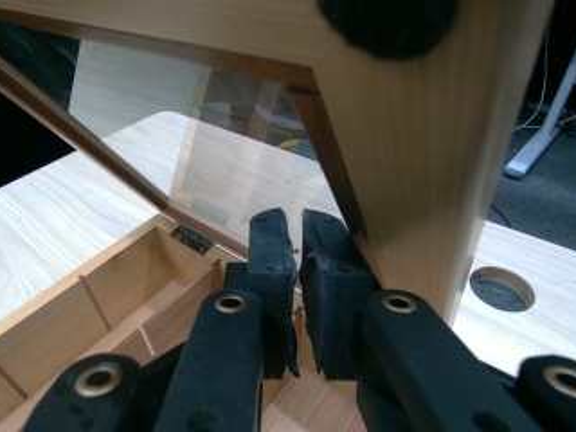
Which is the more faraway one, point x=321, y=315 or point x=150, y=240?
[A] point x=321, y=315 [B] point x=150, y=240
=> [B]
